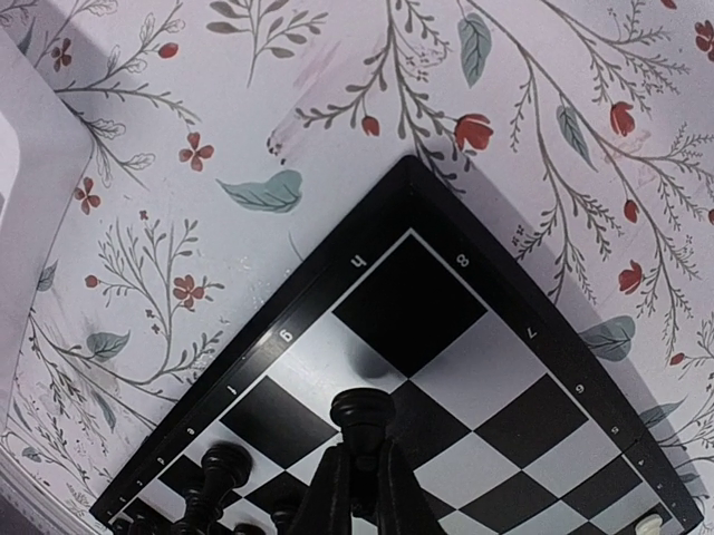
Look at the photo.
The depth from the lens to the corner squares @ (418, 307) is 0.10 metres.
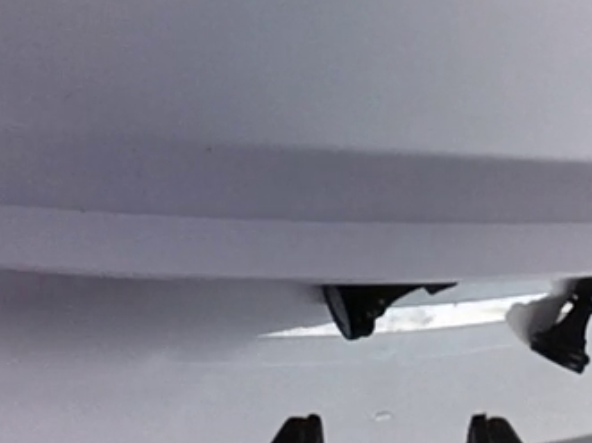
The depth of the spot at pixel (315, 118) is 0.12 metres.
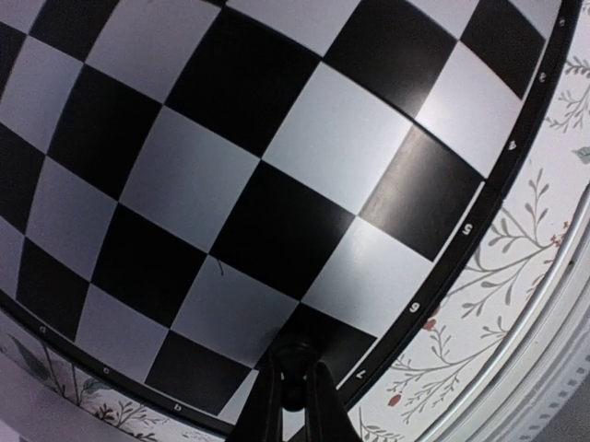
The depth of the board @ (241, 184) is 0.08 metres.
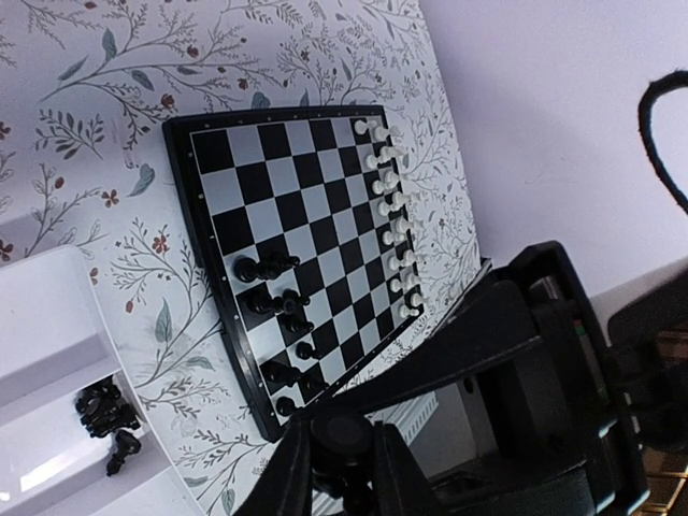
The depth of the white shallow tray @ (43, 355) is 0.17 metres.
